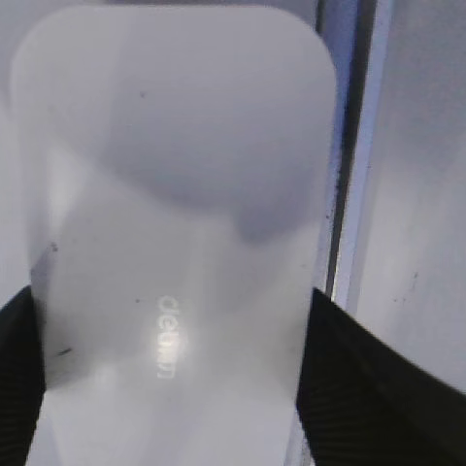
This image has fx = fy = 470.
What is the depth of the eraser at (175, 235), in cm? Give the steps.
True size ≈ 6.0 cm
Endpoints: (28, 235), (318, 235)
Size in pixels = 318 - 28 = 290 px
Depth = focal length * true size / size in pixels = 470 * 6.0 / 290 = 9.7 cm
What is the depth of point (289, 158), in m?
0.092
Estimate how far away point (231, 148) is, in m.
0.092
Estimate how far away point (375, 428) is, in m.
0.072
